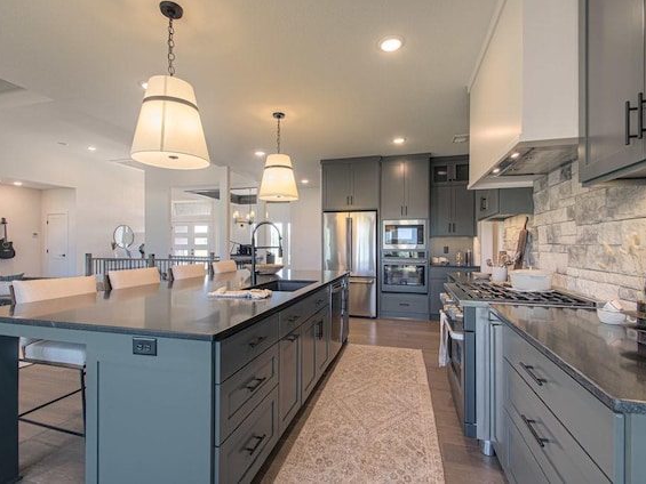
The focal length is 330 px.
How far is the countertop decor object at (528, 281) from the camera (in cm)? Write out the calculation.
Opposite edges: (509, 279), (552, 280)
True span ≈ 28.0 cm
Span in pixels = √((552 − 509)² + (280 − 279)²) = 43 px
Distance from the camera = focal length × true span / span in pixels = 330 × 28.0 / 43 = 214.9 cm
